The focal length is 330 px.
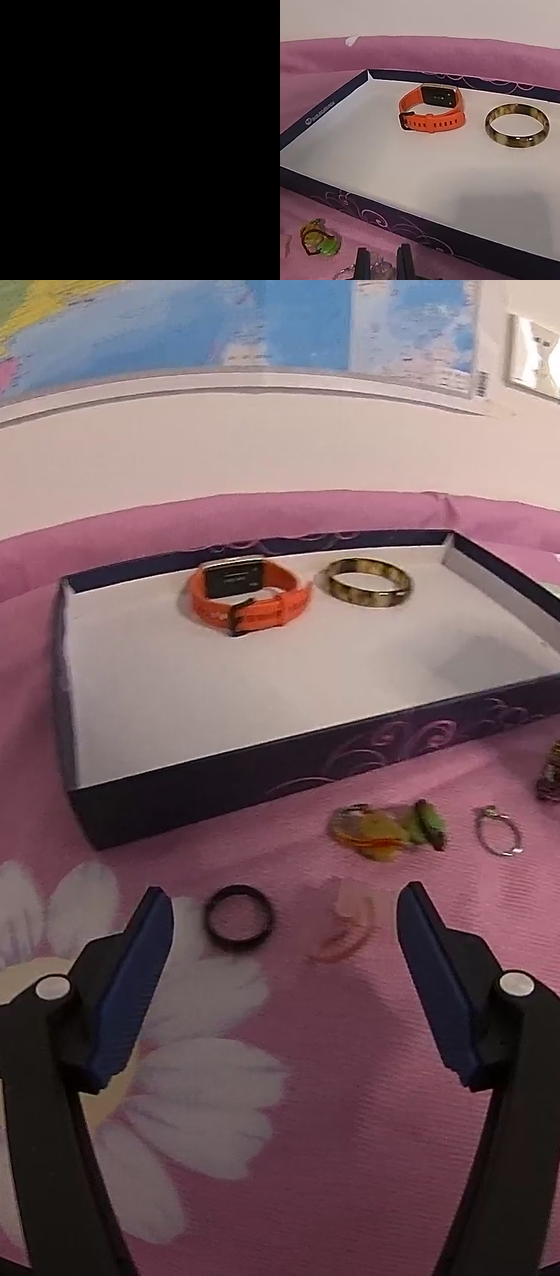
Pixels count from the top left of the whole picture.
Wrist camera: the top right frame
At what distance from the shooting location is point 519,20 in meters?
0.359

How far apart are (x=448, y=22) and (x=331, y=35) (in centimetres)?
22.3

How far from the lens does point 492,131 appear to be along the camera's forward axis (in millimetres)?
288

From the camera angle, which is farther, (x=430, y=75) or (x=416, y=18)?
(x=416, y=18)

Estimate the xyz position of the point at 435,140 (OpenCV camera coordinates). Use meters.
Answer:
(0.015, 0.000, 0.302)

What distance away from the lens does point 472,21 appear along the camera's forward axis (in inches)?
15.44

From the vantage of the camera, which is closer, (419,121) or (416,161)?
(416,161)

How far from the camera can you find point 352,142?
0.323 m

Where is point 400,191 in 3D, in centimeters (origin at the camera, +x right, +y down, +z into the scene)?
(-1.5, 4.1, 25.6)

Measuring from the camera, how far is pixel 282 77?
1.701ft

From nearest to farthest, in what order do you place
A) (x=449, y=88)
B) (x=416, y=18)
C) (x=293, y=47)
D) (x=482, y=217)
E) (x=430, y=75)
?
(x=482, y=217)
(x=449, y=88)
(x=430, y=75)
(x=416, y=18)
(x=293, y=47)

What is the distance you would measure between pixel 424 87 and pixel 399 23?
0.155m

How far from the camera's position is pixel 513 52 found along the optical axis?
368 mm

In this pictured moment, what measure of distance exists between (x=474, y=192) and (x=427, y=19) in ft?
0.897

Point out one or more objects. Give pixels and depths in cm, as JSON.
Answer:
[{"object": "white wall", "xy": [431, 23], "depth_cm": 42.4}]

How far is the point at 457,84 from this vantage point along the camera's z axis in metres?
0.345

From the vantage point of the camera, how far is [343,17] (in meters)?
0.493

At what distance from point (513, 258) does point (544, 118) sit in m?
0.165
